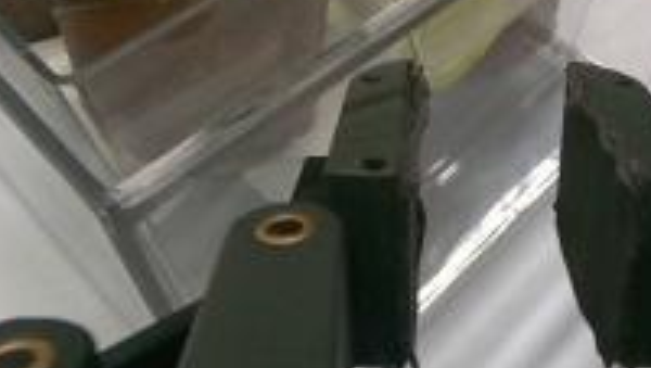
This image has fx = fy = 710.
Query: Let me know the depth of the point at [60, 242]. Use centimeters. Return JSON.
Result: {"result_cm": 19.8}
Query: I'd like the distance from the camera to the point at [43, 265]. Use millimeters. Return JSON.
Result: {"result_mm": 196}
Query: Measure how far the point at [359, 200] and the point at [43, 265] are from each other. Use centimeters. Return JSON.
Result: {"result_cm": 14.4}
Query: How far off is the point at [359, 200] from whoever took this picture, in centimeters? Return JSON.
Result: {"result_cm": 7.4}
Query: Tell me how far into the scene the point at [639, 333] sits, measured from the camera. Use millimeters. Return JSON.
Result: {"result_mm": 69}
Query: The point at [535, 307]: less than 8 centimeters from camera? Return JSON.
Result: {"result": false}
